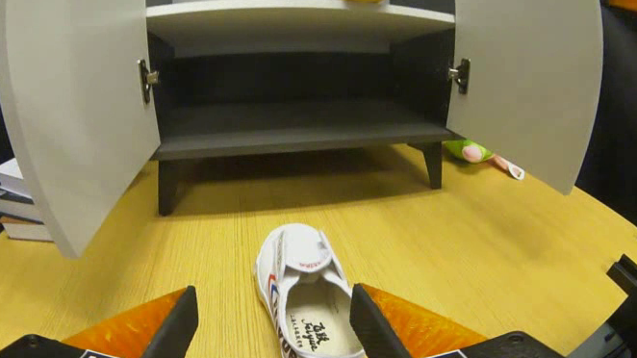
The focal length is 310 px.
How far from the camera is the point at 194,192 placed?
19.81 inches

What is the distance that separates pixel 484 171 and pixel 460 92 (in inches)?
9.54

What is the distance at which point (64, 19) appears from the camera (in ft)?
0.438

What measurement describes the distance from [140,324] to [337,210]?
15.16 inches

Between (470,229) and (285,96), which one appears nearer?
(470,229)

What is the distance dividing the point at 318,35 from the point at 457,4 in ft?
0.888

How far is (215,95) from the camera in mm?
610

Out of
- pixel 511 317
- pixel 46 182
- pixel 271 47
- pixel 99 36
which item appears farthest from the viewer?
pixel 271 47

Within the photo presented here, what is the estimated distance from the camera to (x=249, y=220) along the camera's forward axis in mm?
443

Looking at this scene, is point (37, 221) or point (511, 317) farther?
point (37, 221)

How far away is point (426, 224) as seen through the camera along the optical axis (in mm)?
428

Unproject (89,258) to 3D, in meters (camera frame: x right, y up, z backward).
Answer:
(-0.309, -0.132, -0.324)

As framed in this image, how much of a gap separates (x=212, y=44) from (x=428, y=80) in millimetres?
428

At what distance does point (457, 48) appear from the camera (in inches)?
15.96

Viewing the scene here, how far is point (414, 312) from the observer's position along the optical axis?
122 millimetres

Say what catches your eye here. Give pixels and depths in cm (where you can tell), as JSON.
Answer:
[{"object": "shoe cabinet", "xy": [286, 128], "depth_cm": 45.8}, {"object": "white sneaker", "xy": [307, 307]}, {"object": "wooden floor", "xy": [488, 243], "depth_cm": 38.0}]

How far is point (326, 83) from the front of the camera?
652mm

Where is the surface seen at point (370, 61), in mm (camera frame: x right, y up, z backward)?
(125, 299, -643)
